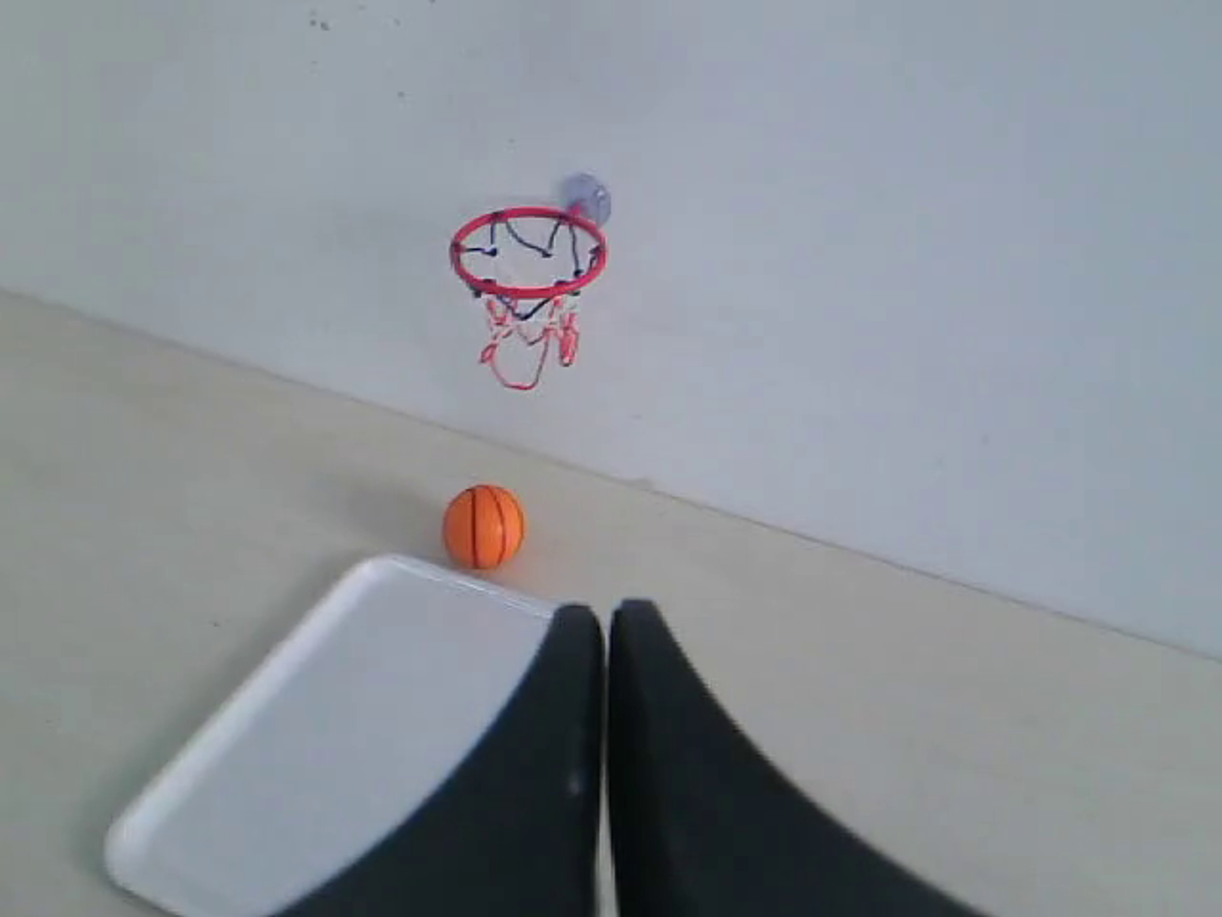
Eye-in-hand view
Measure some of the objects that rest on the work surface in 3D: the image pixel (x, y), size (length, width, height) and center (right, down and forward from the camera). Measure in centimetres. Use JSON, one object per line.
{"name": "orange mini basketball", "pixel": [484, 526], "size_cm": [5.4, 3.5, 5.4], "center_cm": [-9.0, 5.6, 67.5]}

